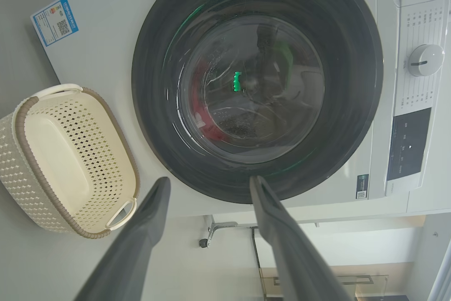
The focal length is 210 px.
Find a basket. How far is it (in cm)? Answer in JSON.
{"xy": [57, 149], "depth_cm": 50.2}
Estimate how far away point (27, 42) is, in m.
0.449
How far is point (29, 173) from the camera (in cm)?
29.1
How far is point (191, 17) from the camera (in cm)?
39.0
